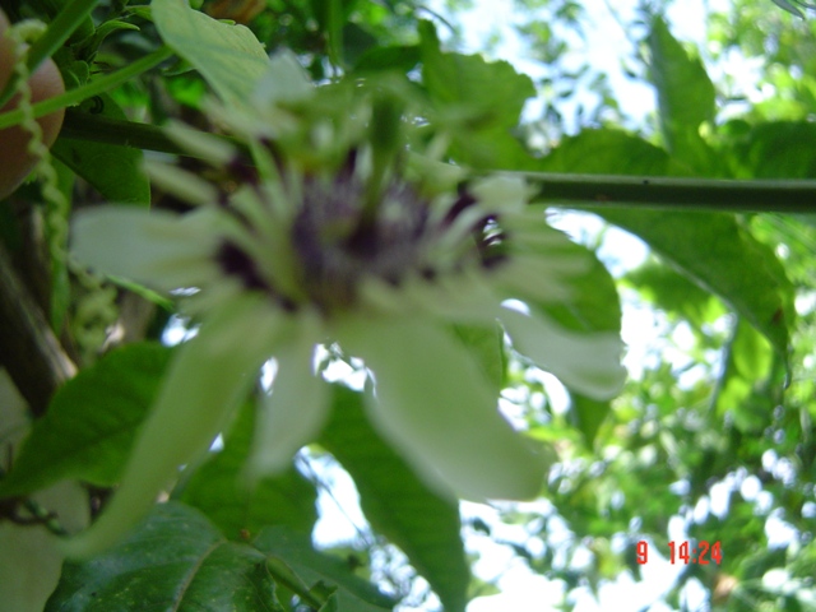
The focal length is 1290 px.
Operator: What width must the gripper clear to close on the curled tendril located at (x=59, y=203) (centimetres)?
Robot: 0.3 cm.
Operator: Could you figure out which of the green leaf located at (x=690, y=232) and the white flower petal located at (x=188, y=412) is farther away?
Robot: The green leaf.
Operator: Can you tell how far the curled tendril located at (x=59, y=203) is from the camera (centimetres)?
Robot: 16.4 cm.
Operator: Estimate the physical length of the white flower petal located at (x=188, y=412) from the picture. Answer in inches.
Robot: 1.2 in.
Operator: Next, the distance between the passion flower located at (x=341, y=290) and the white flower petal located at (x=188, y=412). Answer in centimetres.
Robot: 1.9 cm.
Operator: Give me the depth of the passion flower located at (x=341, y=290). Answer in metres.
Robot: 0.128 m.
